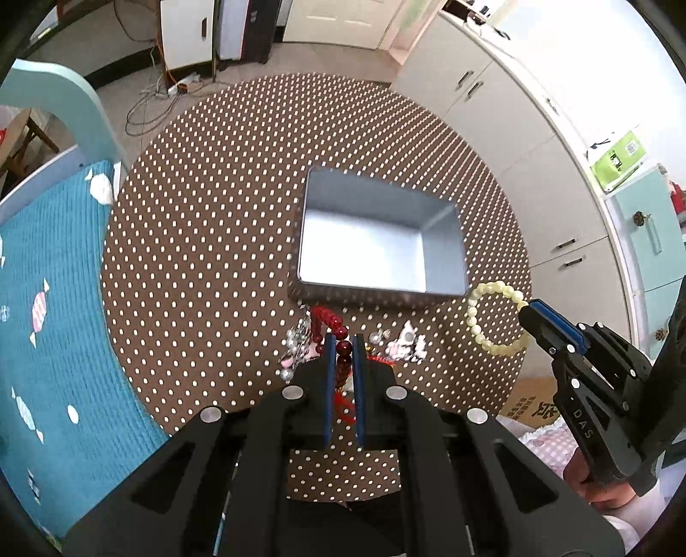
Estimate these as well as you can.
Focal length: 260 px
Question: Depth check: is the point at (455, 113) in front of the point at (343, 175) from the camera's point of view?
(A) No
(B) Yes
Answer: A

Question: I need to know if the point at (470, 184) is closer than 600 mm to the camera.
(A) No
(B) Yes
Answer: B

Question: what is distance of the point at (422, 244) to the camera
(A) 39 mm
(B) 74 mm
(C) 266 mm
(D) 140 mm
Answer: C

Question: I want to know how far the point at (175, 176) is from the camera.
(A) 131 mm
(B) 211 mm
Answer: B

